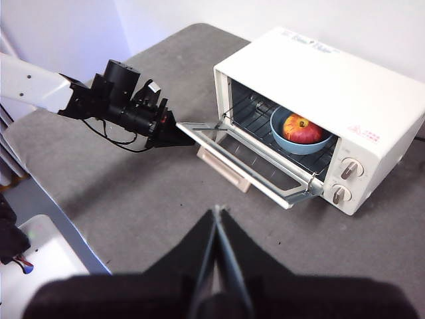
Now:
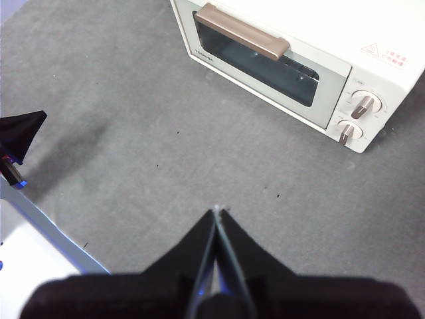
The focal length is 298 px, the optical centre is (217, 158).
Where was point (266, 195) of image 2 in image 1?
[269, 241]
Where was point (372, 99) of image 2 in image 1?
[356, 164]
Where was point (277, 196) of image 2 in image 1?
[279, 243]
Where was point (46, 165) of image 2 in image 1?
[90, 192]
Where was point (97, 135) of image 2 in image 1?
[136, 175]
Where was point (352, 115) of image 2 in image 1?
[341, 176]
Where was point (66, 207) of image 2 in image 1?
[99, 228]
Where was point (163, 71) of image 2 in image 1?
hidden
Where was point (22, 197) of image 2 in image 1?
[62, 215]
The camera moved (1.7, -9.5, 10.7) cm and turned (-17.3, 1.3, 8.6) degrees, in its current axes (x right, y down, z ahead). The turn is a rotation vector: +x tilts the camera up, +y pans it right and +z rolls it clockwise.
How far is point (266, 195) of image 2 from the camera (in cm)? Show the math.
Same point in image 1: (269, 241)
Lens distortion: small
Without the rotation = (269, 241) rotated by (17.3, -1.3, -8.6) degrees = (265, 141)
Shift in y = 141 - 195 = -54 px
Pixels from centre = 141 - 158 = -17 px
Depth = (focal length × move down - pixels from centre × move ahead) / shift = (298 × (-9.5) - (-17) × 10.7) / (-54) = (-2831 - (-181.9)) / (-54) = -2649.1 / (-54) = 49.1 cm
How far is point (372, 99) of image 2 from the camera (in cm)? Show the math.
Same point in image 1: (356, 164)
Lens distortion: small
Without the rotation = (356, 164) rotated by (17.3, -1.3, -8.6) degrees = (347, 51)
Shift in y = 51 - 99 = -48 px
Pixels from centre = 51 - 158 = -107 px
Depth = (focal length × move down - pixels from centre × move ahead) / shift = (298 × (-9.5) - (-107) × 10.7) / (-48) = (-2831 - (-1144.9)) / (-48) = -1686.1 / (-48) = 35.1 cm
